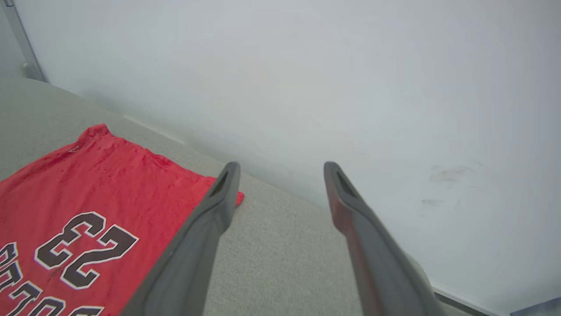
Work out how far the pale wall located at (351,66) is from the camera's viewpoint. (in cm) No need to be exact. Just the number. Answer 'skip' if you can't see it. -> 42
